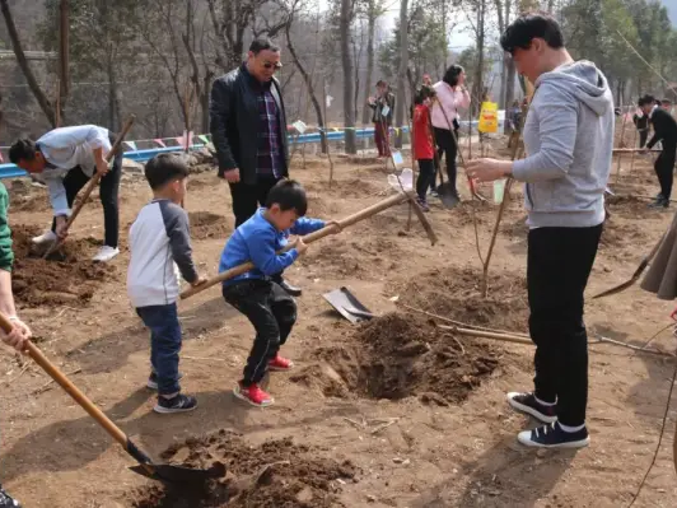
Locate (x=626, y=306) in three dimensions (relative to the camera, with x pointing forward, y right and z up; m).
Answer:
(5.21, 2.29, -0.41)

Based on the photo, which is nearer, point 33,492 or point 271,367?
point 33,492

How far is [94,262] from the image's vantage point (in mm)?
5954

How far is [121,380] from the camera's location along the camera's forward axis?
149 inches

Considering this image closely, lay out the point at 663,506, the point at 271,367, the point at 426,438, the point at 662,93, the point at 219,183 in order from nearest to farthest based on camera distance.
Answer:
1. the point at 663,506
2. the point at 426,438
3. the point at 271,367
4. the point at 219,183
5. the point at 662,93

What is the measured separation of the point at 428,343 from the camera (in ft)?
13.5

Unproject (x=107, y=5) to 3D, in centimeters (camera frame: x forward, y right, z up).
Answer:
(1731, -609, 654)

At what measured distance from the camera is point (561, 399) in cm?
288

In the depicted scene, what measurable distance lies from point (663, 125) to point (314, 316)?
22.1 ft

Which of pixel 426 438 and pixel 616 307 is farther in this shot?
pixel 616 307

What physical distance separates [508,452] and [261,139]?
2.80m

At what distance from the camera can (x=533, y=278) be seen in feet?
9.13

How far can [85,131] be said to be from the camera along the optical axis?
18.3ft

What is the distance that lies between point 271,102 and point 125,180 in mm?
6923

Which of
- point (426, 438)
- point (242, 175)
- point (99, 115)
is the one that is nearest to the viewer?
point (426, 438)

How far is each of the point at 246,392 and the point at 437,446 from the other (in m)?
1.07

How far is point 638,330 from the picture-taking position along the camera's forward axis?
474 centimetres

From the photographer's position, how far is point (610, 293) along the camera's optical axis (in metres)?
4.89

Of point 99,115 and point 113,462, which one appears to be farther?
point 99,115

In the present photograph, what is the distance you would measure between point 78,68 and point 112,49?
1084 mm

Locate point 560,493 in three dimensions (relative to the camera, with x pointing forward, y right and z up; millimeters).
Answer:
(2686, 911, -981)

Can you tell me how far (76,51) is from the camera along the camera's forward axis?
17261mm

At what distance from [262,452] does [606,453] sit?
1549mm
